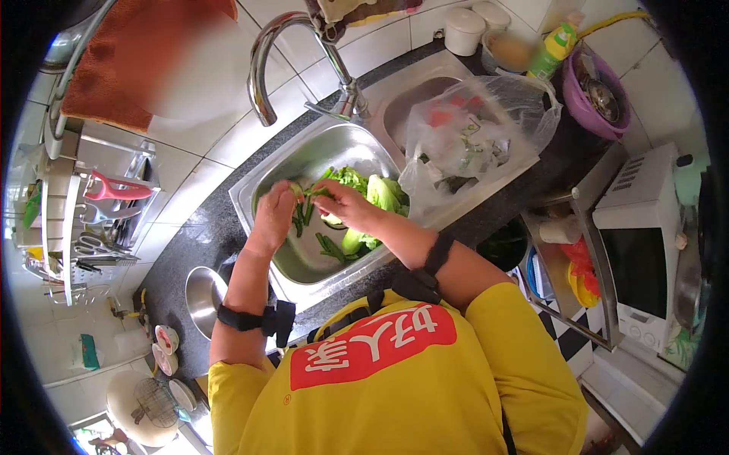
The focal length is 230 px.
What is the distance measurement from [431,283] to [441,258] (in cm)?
3.8

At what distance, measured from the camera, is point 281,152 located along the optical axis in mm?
568

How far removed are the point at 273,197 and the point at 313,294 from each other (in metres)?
0.314

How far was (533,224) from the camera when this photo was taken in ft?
2.510

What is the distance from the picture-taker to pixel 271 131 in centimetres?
56.8

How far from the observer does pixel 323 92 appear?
52.6cm

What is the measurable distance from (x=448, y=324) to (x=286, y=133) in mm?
578

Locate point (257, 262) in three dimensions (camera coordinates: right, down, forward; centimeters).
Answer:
(-13.3, 4.7, 27.8)

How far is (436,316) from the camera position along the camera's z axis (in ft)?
0.768

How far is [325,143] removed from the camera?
0.629 meters

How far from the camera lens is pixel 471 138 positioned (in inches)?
17.53

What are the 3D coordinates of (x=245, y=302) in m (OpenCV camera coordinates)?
(-0.151, 0.101, 0.268)

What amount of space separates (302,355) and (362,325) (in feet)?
0.280

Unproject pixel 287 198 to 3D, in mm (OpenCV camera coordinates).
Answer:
(-99, -36, 302)

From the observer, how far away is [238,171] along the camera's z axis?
59.6 cm

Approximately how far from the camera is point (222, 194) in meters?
0.606
